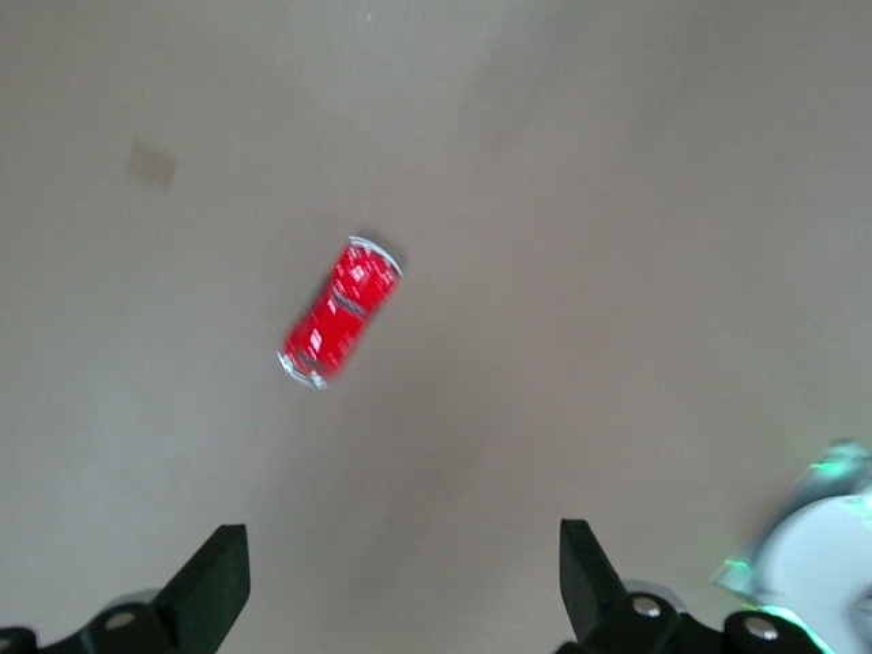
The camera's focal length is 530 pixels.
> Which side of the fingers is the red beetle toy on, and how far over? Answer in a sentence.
Measured left/right from the fingertips, the red beetle toy sits 7.6 cm to the left.
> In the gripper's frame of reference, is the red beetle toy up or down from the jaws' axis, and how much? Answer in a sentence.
In the gripper's frame, the red beetle toy's up/down displacement from the approach line is 3.7 cm up.
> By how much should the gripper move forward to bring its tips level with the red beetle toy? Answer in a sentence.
The gripper's remaining advance to be level with the red beetle toy is 22.6 cm.
